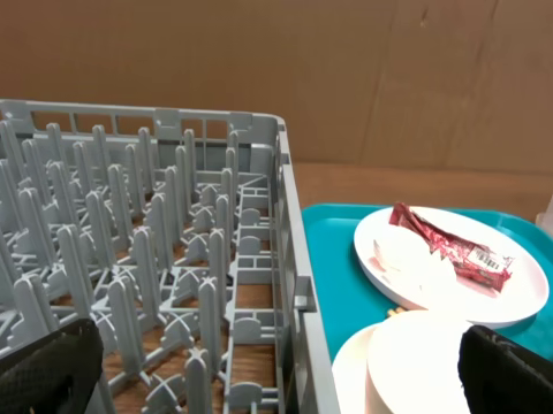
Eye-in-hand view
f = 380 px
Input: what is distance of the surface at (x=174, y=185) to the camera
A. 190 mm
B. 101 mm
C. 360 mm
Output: C
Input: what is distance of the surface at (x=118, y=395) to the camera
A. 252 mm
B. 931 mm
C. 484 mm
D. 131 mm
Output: A
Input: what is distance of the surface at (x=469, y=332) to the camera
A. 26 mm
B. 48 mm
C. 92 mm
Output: C
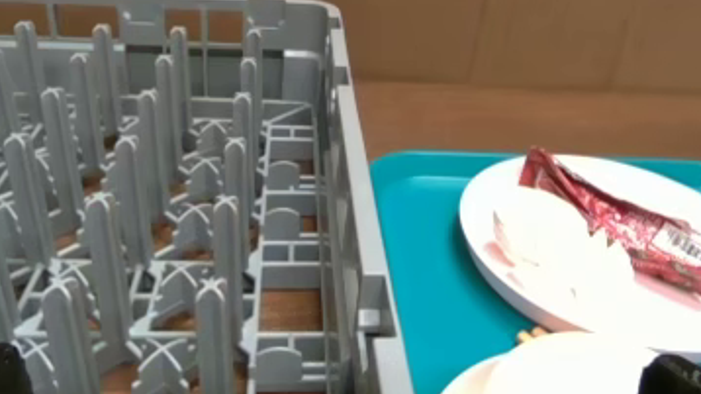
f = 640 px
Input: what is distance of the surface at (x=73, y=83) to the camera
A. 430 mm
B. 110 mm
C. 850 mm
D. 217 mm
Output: A
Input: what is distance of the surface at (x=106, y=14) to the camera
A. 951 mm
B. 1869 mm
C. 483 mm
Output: C
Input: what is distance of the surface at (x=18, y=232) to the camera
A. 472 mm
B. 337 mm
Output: B
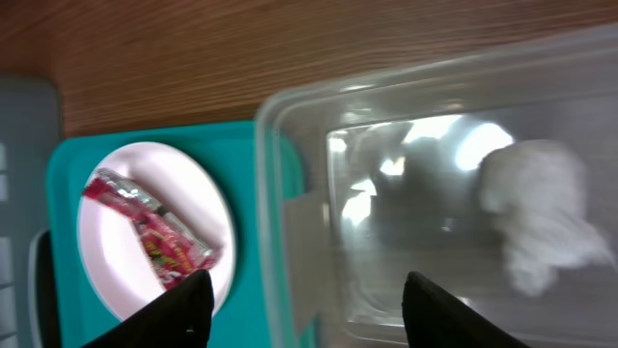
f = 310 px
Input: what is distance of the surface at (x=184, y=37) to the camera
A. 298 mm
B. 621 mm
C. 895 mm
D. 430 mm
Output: A
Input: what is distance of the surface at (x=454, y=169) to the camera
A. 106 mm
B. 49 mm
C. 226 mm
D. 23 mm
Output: C
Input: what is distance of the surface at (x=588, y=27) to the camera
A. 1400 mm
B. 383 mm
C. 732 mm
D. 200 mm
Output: D
